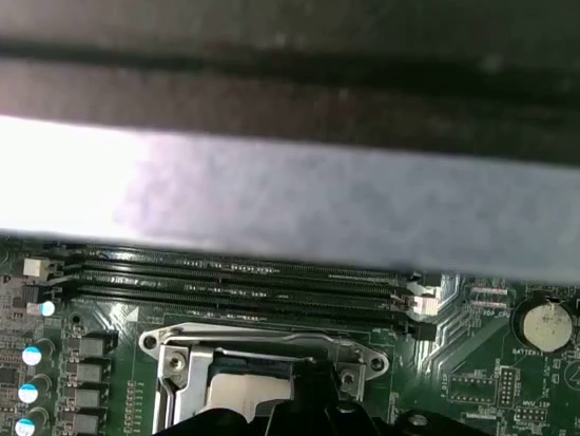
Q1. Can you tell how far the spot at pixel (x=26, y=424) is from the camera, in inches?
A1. The spot at pixel (x=26, y=424) sits about 6.4 inches away.

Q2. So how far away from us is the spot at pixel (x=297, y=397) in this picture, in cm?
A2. Maybe 12.2 centimetres.

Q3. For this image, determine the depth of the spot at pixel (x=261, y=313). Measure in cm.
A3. Close to 17.1 centimetres.

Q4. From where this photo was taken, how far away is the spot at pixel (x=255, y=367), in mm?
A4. 168 millimetres, roughly.

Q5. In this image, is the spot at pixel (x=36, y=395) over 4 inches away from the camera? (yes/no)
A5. Yes

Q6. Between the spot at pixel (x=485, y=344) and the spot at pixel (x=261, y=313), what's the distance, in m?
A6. About 0.094 metres apart.

